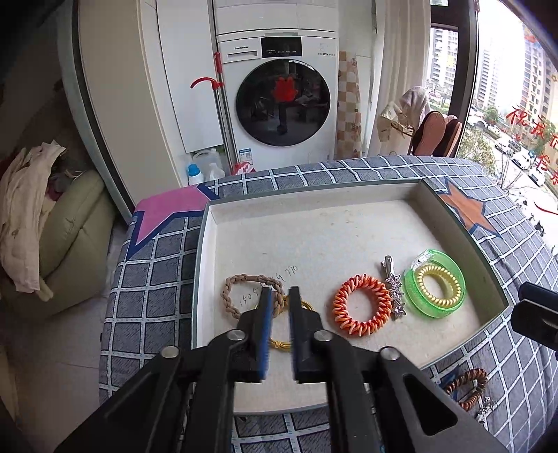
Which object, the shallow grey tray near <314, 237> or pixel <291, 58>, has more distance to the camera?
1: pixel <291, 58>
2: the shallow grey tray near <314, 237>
1
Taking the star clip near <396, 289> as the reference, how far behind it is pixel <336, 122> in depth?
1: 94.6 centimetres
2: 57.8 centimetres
1
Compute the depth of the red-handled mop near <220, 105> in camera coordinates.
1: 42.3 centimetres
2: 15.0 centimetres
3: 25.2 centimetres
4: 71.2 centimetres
4
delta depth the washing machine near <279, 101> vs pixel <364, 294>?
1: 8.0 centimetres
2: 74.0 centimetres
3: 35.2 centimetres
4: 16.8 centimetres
2
